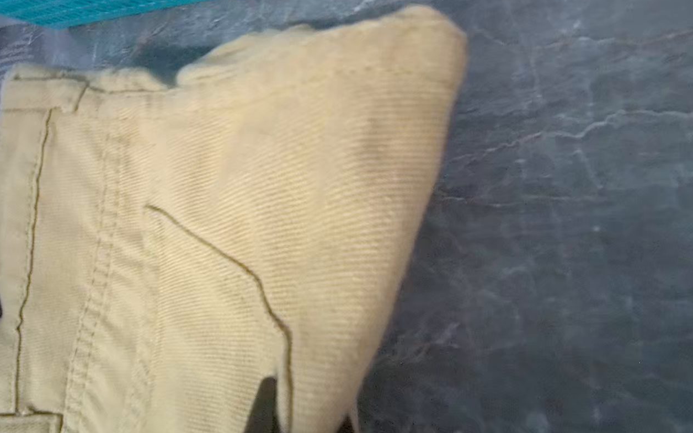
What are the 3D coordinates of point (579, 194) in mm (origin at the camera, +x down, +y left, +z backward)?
(-7, -68, -124)

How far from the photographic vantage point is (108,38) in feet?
0.754

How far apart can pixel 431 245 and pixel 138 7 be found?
0.698ft

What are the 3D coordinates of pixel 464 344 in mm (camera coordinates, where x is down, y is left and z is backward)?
(39, -37, -132)

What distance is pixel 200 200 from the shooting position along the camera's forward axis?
0.125 metres

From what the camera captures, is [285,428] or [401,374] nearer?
[285,428]

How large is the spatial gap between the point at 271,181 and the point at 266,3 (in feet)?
0.375

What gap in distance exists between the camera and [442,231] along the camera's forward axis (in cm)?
13.8

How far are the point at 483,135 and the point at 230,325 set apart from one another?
0.104 m

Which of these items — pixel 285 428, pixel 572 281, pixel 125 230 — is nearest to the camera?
pixel 285 428

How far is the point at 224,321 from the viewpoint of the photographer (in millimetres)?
122

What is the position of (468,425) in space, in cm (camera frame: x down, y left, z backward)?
(6.2, -3.7, -13.0)

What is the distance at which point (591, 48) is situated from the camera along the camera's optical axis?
126 mm

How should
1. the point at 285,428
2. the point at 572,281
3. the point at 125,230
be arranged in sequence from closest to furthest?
the point at 285,428 → the point at 572,281 → the point at 125,230

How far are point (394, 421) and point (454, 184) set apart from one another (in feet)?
0.263

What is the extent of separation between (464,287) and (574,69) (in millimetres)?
73

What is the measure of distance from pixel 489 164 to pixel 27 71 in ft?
0.688

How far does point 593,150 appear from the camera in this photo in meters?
0.124

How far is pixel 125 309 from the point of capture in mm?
148

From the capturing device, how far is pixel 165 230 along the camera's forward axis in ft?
0.449

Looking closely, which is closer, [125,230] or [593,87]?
[593,87]

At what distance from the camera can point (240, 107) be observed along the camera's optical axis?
12.1 cm
